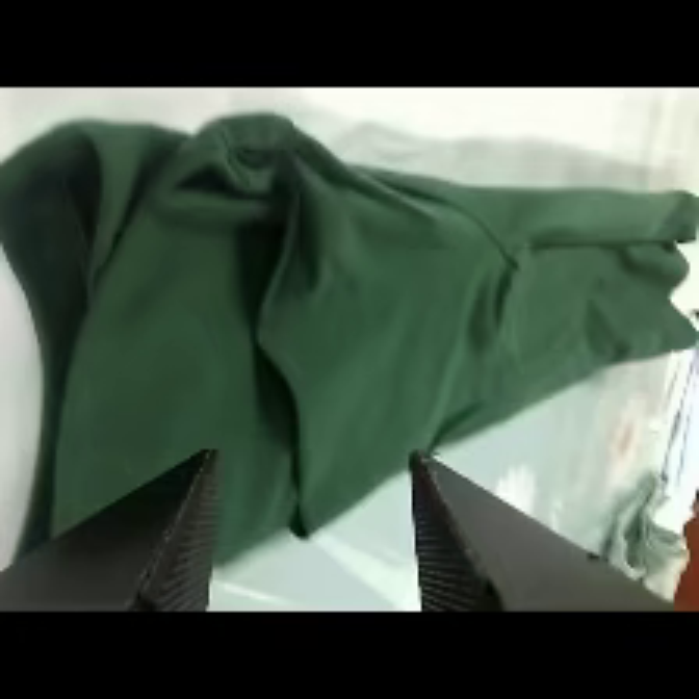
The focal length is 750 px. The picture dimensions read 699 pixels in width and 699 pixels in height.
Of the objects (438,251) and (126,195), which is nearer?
(126,195)

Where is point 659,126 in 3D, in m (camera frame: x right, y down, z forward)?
(0.271, -0.191, 0.608)

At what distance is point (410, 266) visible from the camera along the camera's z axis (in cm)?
35.4

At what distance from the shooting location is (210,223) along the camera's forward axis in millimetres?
253

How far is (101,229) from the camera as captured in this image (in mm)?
220

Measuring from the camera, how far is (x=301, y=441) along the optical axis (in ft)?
1.01

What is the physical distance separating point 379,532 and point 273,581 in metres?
0.08

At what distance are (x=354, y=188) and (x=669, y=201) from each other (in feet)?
1.35

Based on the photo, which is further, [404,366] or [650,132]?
[650,132]

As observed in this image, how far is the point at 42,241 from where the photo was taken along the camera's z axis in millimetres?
208

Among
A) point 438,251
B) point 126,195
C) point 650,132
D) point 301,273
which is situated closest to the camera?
point 126,195

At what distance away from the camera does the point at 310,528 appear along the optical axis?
0.33m

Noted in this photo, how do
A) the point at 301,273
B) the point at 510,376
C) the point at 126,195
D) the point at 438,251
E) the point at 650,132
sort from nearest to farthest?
the point at 126,195 → the point at 301,273 → the point at 438,251 → the point at 510,376 → the point at 650,132

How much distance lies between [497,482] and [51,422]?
36.3cm

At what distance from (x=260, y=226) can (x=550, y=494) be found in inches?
17.26

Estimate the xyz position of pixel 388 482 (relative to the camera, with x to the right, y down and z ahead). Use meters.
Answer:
(0.032, 0.062, 0.385)

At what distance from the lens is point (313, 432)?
315 millimetres

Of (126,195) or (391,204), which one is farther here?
(391,204)

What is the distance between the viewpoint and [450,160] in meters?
0.37

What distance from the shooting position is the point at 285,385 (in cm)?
30.0

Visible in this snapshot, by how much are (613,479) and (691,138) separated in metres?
0.34

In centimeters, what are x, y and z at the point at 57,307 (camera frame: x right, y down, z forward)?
(-7.8, -1.6, 21.7)

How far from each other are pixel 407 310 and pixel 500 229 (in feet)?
0.31
